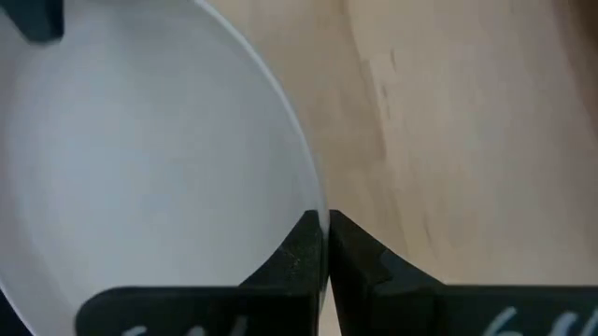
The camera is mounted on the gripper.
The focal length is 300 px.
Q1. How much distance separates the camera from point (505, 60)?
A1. Along the camera's viewing axis, point (505, 60) is 183 mm out.

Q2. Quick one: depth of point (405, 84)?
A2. The camera is separated from point (405, 84) by 203 mm.

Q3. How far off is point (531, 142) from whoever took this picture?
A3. The camera's distance to point (531, 142) comes out to 176 mm.

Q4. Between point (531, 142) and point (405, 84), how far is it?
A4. The segment joining point (405, 84) and point (531, 142) has a length of 82 mm.

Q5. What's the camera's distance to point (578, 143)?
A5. Point (578, 143) sits 168 mm from the camera.

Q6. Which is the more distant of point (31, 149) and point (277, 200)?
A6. Between point (31, 149) and point (277, 200), the object deeper in the scene is point (31, 149).

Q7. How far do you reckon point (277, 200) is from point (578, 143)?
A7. The direct distance between point (277, 200) and point (578, 143) works out to 175 mm.

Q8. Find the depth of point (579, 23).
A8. Looking through the camera, point (579, 23) is about 172 mm away.

